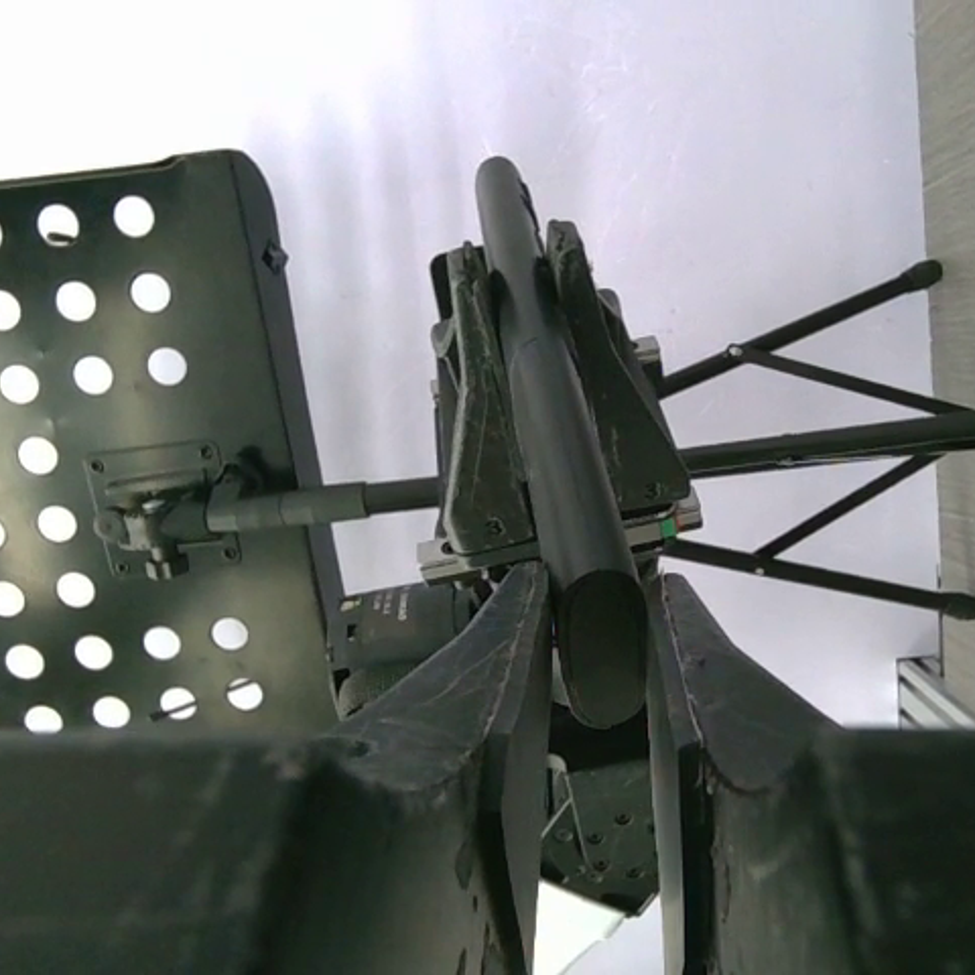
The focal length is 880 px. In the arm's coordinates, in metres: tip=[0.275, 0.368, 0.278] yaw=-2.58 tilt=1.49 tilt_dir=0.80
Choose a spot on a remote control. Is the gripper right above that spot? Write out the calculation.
Remote control: at (551, 437)
Spot straight below the gripper: right of the picture
Gap right in the picture ≈ -0.025 m
Gap up in the picture ≈ 0.009 m
Picture right, in the arm's axes = (cos(yaw), sin(yaw)) = (cos(-2.58), sin(-2.58)) = (-0.846, -0.533)
Picture up, in the arm's axes = (-sin(yaw), cos(yaw)) = (0.533, -0.846)
Move = gap right × picture right + gap up × picture up = -0.025 × (-0.846, -0.533) + 0.009 × (0.533, -0.846) = (0.026, 0.006) m
New position = tip + move = (0.275, 0.368) + (0.026, 0.006) = (0.301, 0.374) m
Distance to move = √(0.026² + 0.006²) = 0.027 m
Lined up (within 0.02 m)? 0.027 ≥ 0.02, so no
